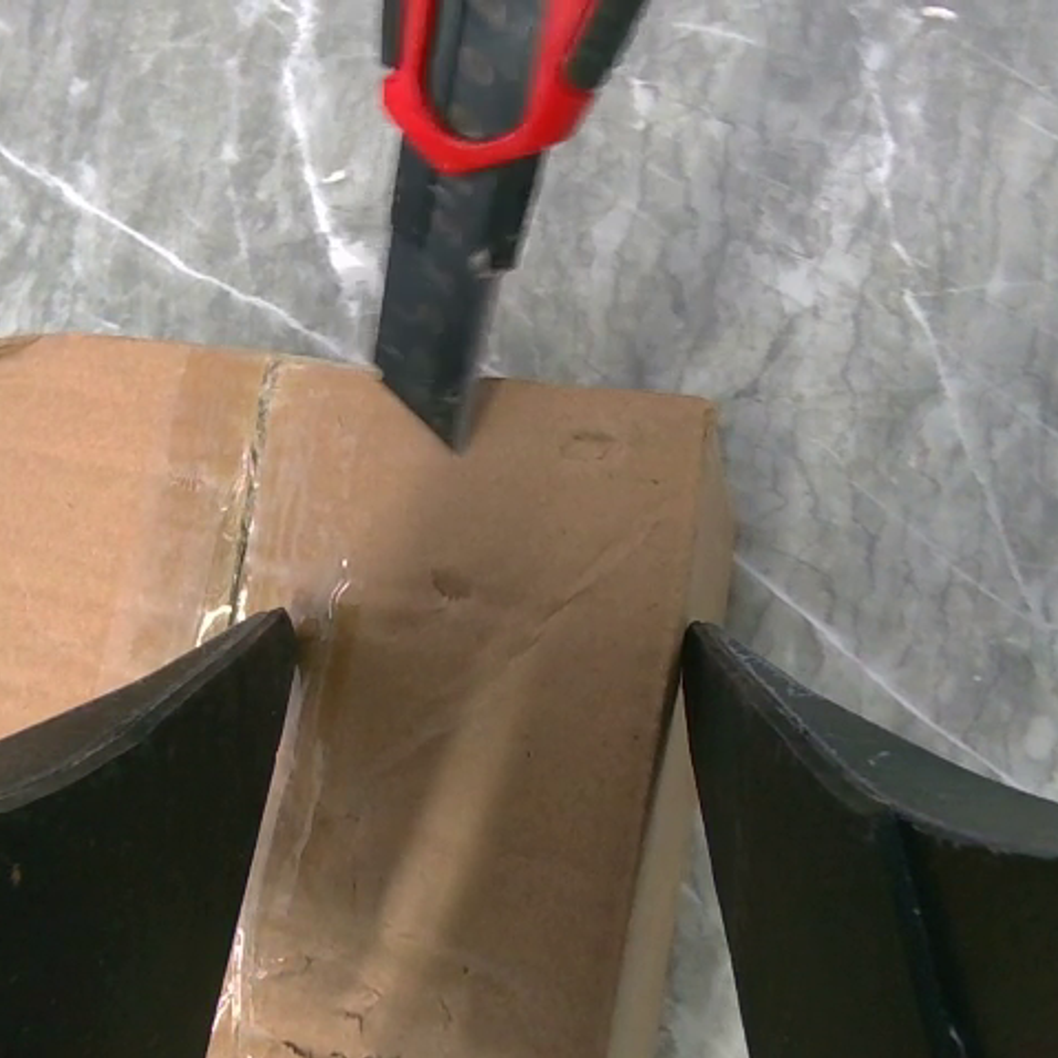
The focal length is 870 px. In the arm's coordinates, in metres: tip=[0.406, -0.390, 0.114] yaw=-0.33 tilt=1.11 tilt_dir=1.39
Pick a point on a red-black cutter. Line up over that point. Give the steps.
Red-black cutter: pixel (491, 82)
Going straight down, the gripper lands at: (486, 638)
Gap right in the image ≈ 0.016 m
Gap up in the image ≈ 0.068 m
Image right, in the arm's axes = (cos(yaw), sin(yaw)) = (cos(-0.33), sin(-0.33)) = (0.946, -0.324)
Image up, in the arm's axes = (-sin(yaw), cos(yaw)) = (0.324, 0.946)
Move = gap right × image right + gap up × image up = 0.016 × (0.946, -0.324) + 0.068 × (0.324, 0.946) = (0.037, 0.059) m
New position = tip + move = (0.406, -0.390) + (0.037, 0.059) = (0.443, -0.331) m
Distance to move = √(0.037² + 0.059²) = 0.070 m
Lined up before moving (within 0.02 m)? 0.070 ≥ 0.02, so no
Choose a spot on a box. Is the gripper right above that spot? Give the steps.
Box: pixel (475, 855)
Going straight down, the gripper lands at: (486, 638)
Gap right in the image ≈ 0.000 m
Gap up in the image ≈ -0.035 m
Image right, in the arm's axes = (cos(yaw), sin(yaw)) = (cos(-0.33), sin(-0.33)) = (0.946, -0.324)
Image up, in the arm's axes = (-sin(yaw), cos(yaw)) = (0.324, 0.946)
Move = gap right × image right + gap up × image up = 0.000 × (0.946, -0.324) + (-0.035) × (0.324, 0.946) = (-0.011, -0.033) m
New position = tip + move = (0.406, -0.390) + (-0.011, -0.033) = (0.395, -0.423) m
Distance to move = √((-0.011)² + (-0.033)²) = 0.035 m
Lined up (within 0.02 m)? 0.035 ≥ 0.02, so no
